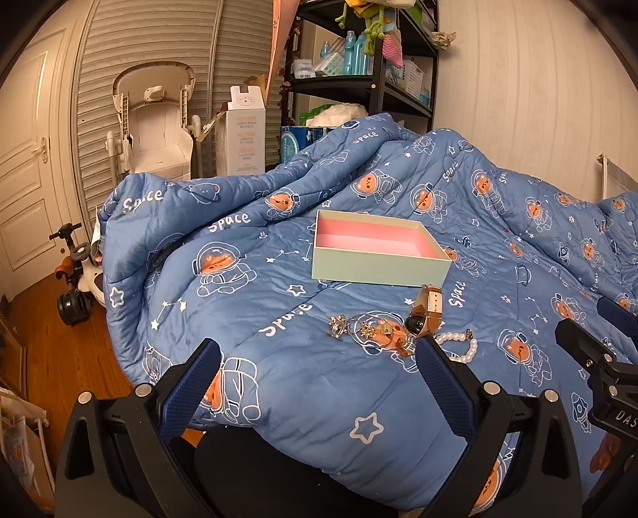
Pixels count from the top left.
Q: What's the camera's distance to the point at 503,183? Tell me briefly.
A: The scene depth at the point at 503,183 is 0.528 metres.
Q: Of the point at 169,282 and the point at 155,153, which lies nearer to the camera? Use a full sentence.
A: Between the point at 169,282 and the point at 155,153, the one more in the foreground is the point at 169,282.
Q: Checking: how far is the point at 476,291 from my camera right now? Use a full sentence.
A: From where the picture was taken, the point at 476,291 is about 0.336 metres away.
Q: How far does the point at 515,292 lie from the point of view of this shot? Answer in a sentence.
A: The distance from the camera to the point at 515,292 comes out to 0.342 metres.
Q: distance from camera to the point at 339,214? Use a full sentence.
A: From the look of it, the point at 339,214 is 0.436 metres from the camera.
Q: Camera distance of the point at 401,249? Use a full sentence.
A: Relative to the camera, the point at 401,249 sits at a depth of 0.438 metres.
Q: Judging from the image, how far is the point at 401,249 from the point at 169,282? Use a full sentence.
A: The straight-line distance between the point at 401,249 and the point at 169,282 is 0.390 metres.
Q: Can you estimate how far the point at 155,153 is from the point at 339,214? Use a full sentence.
A: The real-world distance between the point at 339,214 and the point at 155,153 is approximately 1.193 metres.
